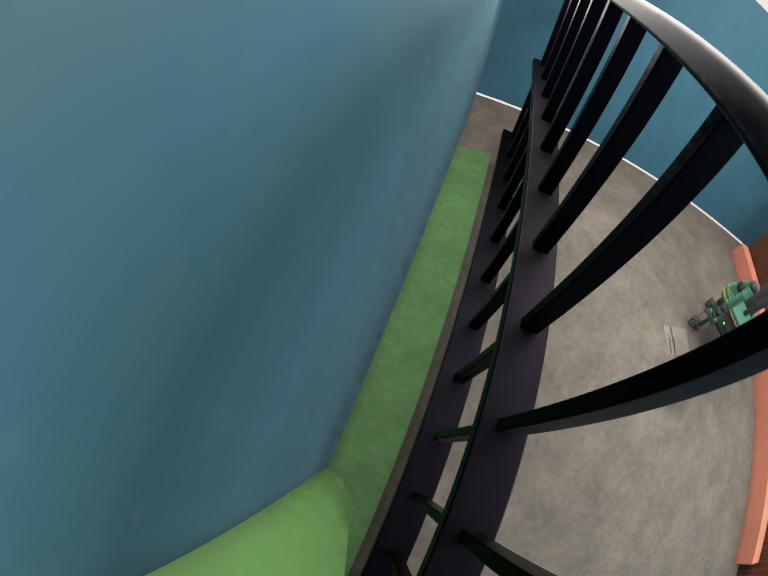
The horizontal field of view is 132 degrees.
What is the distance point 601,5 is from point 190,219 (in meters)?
1.657

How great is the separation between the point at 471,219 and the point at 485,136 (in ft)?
3.557

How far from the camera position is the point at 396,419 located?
1503 mm

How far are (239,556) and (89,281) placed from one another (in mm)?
294

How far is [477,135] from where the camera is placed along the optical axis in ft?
8.605

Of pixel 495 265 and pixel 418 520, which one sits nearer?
pixel 418 520

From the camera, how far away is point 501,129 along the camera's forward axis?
2716 mm

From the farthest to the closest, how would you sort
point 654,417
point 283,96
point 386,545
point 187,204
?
point 654,417 → point 386,545 → point 283,96 → point 187,204

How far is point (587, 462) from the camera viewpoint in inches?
57.72

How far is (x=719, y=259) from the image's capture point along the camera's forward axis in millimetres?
2357

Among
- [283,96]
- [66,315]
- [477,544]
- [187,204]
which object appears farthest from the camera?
[477,544]

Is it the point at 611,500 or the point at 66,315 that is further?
the point at 611,500

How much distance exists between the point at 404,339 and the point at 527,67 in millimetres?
2878

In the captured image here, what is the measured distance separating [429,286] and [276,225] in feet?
5.558

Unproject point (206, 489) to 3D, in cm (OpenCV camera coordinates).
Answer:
(-12.7, 14.4, 18.4)

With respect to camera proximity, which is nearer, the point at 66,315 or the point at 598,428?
the point at 66,315

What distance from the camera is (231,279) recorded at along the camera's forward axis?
152 millimetres

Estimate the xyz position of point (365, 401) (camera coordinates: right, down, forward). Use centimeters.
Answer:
(-8.9, 54.5, 153.2)

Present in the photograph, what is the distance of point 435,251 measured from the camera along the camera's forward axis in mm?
1954

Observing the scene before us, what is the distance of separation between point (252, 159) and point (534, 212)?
116.6 centimetres

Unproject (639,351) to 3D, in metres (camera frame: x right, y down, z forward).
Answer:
(1.770, 0.440, 1.801)

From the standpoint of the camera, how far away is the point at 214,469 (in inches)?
7.51

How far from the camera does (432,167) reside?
39.49 inches
